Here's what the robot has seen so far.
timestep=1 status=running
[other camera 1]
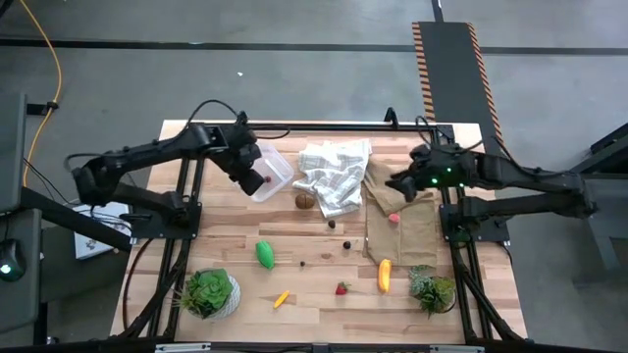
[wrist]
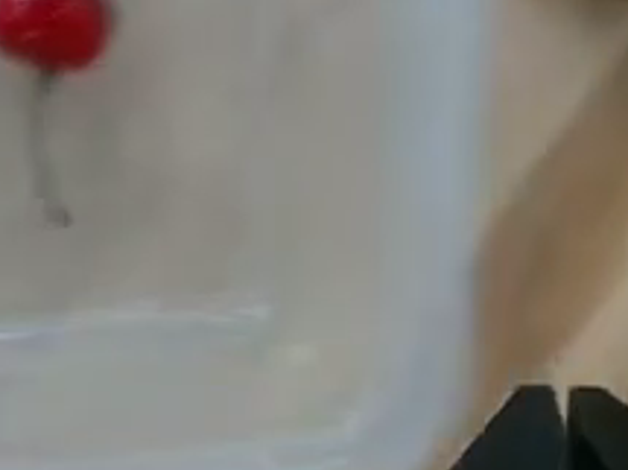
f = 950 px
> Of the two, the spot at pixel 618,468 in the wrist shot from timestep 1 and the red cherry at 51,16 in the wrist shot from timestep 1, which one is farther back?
the red cherry at 51,16 in the wrist shot from timestep 1
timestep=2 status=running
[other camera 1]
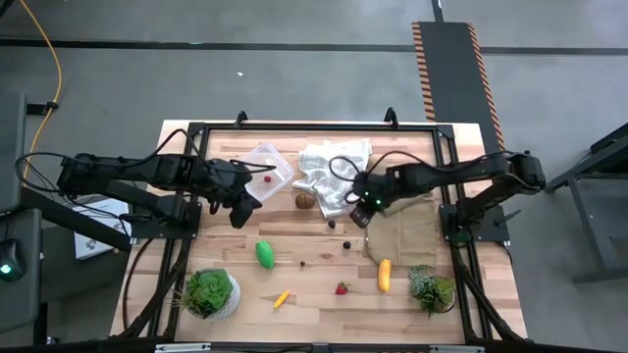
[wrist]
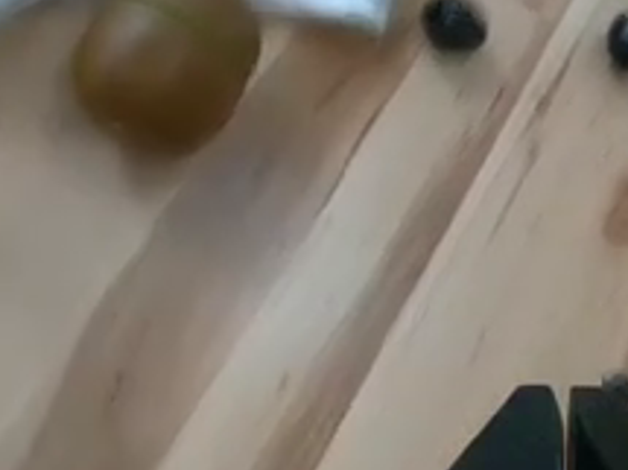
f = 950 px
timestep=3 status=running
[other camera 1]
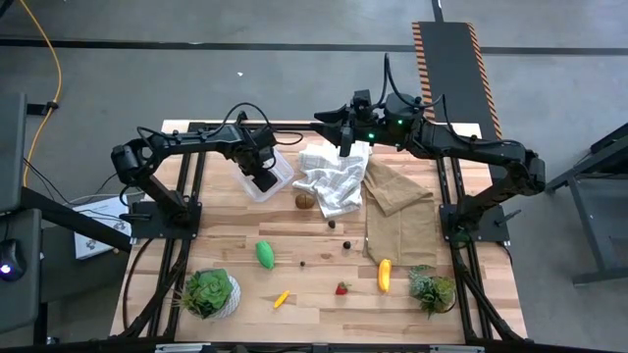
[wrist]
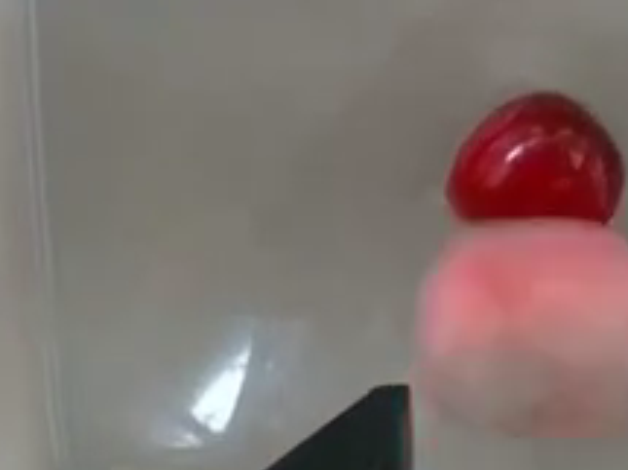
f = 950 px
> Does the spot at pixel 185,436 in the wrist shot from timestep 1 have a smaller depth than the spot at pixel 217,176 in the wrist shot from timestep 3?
no
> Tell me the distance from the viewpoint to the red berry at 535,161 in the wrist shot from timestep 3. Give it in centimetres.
roughly 13.5 cm
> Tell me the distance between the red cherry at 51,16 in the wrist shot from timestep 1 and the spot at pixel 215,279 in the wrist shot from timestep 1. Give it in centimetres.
roughly 7.0 cm
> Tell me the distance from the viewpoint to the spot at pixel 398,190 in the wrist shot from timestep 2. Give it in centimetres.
roughly 36.4 cm
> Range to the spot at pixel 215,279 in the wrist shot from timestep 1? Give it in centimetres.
roughly 23.9 cm
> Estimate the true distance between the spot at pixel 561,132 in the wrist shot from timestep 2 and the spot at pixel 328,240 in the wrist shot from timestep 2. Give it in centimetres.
roughly 11.7 cm
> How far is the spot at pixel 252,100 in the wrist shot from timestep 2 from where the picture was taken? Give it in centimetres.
roughly 35.8 cm
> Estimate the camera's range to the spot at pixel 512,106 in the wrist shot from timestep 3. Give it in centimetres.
roughly 14.4 cm
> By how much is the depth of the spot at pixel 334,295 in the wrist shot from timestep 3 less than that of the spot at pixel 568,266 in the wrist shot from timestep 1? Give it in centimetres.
10.3 cm
